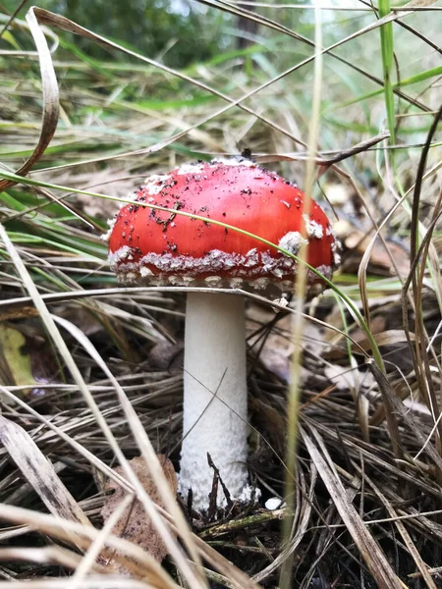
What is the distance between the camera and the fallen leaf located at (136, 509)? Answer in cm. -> 20.6 cm.
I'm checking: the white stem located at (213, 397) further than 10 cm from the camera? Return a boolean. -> True
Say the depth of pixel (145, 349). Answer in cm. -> 29.4 cm.
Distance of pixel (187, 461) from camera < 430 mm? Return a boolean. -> True
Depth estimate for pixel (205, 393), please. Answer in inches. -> 9.5 in.
